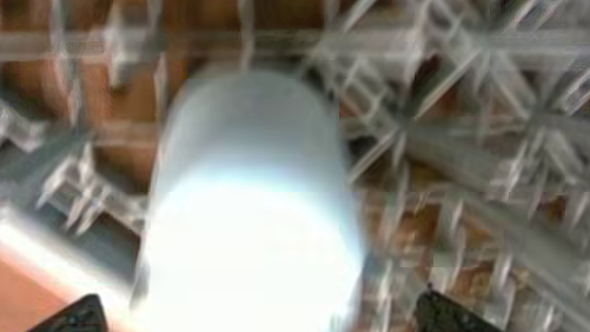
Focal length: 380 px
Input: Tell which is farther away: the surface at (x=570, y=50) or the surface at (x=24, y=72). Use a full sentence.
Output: Comparing the surface at (x=24, y=72) and the surface at (x=570, y=50), the more distant object is the surface at (x=570, y=50).
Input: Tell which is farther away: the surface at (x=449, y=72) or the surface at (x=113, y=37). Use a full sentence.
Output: Comparing the surface at (x=113, y=37) and the surface at (x=449, y=72), the more distant object is the surface at (x=449, y=72).
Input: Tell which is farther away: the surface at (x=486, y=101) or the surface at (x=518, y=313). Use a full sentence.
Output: Comparing the surface at (x=518, y=313) and the surface at (x=486, y=101), the more distant object is the surface at (x=518, y=313).
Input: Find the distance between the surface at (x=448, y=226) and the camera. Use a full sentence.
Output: Looking through the camera, the surface at (x=448, y=226) is about 22.3cm away.
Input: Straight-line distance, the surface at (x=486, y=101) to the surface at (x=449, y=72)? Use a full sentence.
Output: The real-world distance between the surface at (x=486, y=101) and the surface at (x=449, y=72) is approximately 2.8cm.
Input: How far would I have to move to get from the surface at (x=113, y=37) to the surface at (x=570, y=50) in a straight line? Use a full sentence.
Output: The surface at (x=113, y=37) and the surface at (x=570, y=50) sit about 21.8cm from each other.
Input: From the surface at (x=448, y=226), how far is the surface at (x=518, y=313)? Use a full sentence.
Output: The direct distance between the surface at (x=448, y=226) and the surface at (x=518, y=313) works out to 9.1cm.
